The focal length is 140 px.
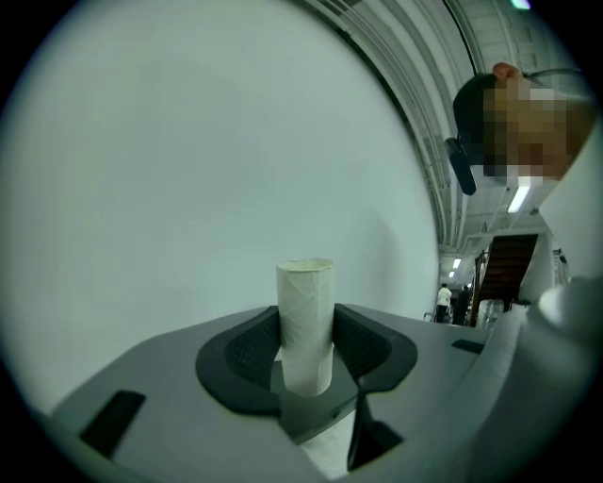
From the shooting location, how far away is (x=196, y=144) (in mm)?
96

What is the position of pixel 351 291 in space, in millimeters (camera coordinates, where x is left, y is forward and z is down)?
(-89, 234, 91)

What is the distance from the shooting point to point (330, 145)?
201 millimetres

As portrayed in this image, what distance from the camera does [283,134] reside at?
0.492 ft

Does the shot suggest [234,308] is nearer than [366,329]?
No

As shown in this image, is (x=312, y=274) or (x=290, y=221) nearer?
(x=312, y=274)

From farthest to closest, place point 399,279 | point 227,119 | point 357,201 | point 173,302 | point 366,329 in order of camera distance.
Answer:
1. point 399,279
2. point 357,201
3. point 227,119
4. point 173,302
5. point 366,329

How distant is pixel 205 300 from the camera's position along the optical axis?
10.3 centimetres

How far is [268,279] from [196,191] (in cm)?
10.6

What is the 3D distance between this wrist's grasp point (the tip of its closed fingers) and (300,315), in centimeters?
3.5

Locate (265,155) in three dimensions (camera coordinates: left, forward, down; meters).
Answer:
(0.039, 0.137, -0.091)

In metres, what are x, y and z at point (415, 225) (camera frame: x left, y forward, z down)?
(-0.460, 0.486, -0.057)

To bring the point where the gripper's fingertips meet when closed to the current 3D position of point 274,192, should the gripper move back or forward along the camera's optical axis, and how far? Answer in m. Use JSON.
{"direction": "forward", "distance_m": 0.035}

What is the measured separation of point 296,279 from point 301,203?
0.11 meters

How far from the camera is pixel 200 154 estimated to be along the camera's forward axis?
0.10m

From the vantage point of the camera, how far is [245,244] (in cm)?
12.6

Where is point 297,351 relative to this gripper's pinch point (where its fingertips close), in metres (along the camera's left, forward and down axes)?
(0.011, -0.030, 0.020)

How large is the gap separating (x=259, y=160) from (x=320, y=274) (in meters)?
0.13

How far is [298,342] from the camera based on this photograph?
3.11 inches

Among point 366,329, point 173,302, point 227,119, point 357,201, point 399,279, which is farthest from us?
point 399,279

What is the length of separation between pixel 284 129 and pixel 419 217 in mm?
694

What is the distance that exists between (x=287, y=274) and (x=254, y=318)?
3.1 centimetres

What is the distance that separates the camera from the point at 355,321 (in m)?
0.07

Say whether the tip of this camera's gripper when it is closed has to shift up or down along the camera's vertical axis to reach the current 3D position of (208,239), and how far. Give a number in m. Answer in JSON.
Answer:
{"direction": "up", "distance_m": 0.054}

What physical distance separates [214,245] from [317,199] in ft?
0.44

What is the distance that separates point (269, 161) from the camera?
0.14m

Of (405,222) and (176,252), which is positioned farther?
(405,222)
